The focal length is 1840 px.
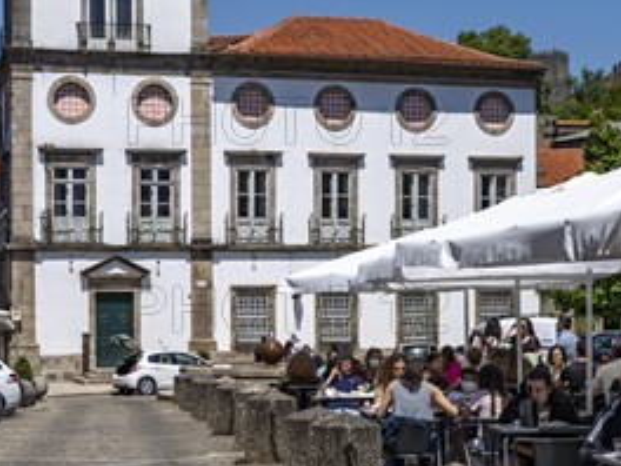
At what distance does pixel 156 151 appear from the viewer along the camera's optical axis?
61.4m

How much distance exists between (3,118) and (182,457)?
42.0 meters

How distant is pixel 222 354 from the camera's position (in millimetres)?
61344

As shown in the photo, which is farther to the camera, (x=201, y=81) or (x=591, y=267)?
(x=201, y=81)

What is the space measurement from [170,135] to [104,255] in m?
4.57

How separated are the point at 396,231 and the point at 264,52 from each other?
306 inches

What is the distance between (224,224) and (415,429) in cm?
4534

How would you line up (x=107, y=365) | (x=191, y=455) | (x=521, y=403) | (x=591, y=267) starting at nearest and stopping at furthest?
(x=521, y=403)
(x=591, y=267)
(x=191, y=455)
(x=107, y=365)

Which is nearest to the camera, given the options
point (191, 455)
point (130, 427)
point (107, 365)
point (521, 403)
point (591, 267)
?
point (521, 403)

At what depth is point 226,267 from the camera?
204 feet

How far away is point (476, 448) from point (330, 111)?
46861mm

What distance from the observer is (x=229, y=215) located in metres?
62.2

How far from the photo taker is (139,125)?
61125 millimetres

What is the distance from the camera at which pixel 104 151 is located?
60864mm

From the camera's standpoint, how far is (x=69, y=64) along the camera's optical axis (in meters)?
60.5

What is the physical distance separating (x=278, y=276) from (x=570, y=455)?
48.7m

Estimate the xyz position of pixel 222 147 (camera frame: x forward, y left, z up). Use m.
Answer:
(62.04, 2.98, 2.90)

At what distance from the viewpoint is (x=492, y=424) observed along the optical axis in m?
15.8

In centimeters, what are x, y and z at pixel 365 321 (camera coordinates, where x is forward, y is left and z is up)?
(6382, -192, -306)

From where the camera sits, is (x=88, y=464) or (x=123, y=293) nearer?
(x=88, y=464)

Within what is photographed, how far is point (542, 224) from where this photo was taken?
14.7 metres

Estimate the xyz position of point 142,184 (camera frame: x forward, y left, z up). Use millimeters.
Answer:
(61393, 5610, 1612)

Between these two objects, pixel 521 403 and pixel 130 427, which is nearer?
pixel 521 403
